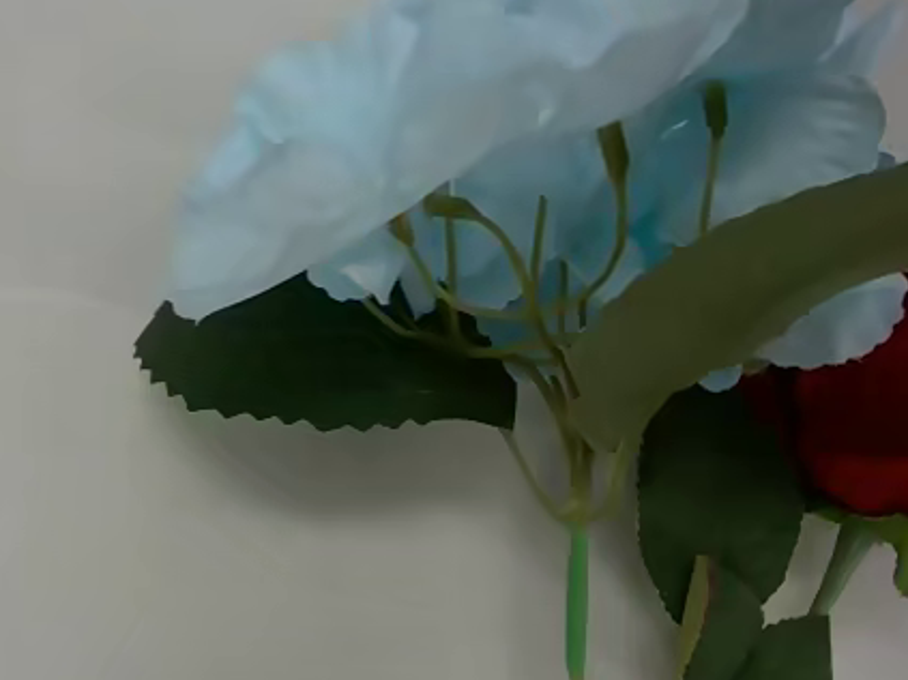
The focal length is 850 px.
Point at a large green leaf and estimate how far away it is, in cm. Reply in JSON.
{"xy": [293, 350], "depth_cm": 16.3}
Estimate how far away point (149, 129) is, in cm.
19.4
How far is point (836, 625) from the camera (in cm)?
24.7
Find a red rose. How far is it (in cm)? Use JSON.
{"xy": [853, 436], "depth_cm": 19.7}
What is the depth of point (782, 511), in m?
0.21
